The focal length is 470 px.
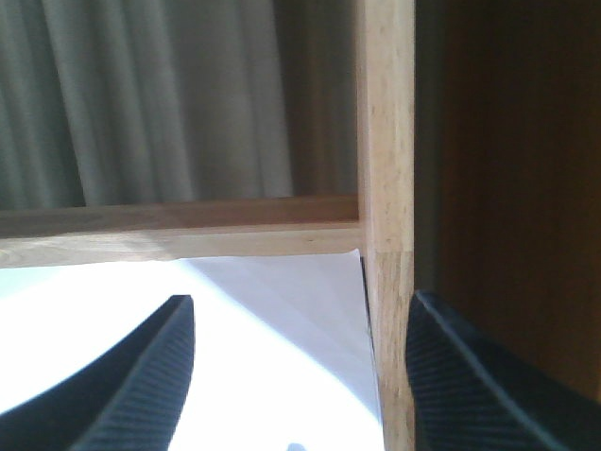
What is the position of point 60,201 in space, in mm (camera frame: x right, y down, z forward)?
(-313, -31, 618)

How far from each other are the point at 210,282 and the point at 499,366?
0.270m

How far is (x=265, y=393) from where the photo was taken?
242 mm

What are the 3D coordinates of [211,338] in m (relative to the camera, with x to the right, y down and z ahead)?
(-0.052, 0.067, 0.279)

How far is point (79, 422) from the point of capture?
67mm

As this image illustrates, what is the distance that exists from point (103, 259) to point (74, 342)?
90 mm

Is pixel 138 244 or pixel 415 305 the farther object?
pixel 138 244

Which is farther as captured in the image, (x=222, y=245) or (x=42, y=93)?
(x=42, y=93)

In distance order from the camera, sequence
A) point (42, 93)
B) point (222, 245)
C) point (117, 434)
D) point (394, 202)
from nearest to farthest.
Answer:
point (117, 434)
point (394, 202)
point (222, 245)
point (42, 93)

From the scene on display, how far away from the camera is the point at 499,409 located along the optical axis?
7.2 cm

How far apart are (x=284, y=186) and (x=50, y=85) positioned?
308mm

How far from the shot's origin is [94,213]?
1.638ft

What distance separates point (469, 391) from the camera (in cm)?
8.4

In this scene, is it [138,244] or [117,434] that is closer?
[117,434]

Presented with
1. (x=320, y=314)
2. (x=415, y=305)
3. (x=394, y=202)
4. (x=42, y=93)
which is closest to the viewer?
(x=415, y=305)

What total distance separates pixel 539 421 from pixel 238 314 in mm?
241

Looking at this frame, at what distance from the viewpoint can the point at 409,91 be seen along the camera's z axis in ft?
0.536

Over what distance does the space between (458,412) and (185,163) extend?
1.814 feet

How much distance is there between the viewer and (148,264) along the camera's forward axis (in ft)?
1.171

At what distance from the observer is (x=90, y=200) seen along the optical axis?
61.5 cm

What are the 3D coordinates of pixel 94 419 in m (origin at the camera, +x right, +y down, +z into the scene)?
(-0.029, 0.027, 0.068)

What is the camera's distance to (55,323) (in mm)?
310
